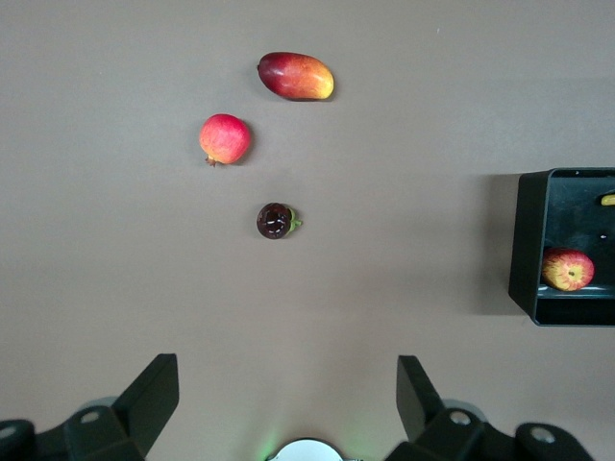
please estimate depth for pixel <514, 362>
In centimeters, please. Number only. 68.7
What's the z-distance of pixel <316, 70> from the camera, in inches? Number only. 22.5
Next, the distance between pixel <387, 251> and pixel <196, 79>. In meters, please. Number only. 0.445
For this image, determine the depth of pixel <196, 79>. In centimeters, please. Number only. 63.2
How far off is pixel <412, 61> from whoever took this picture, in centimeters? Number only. 60.7
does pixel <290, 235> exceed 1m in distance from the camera No
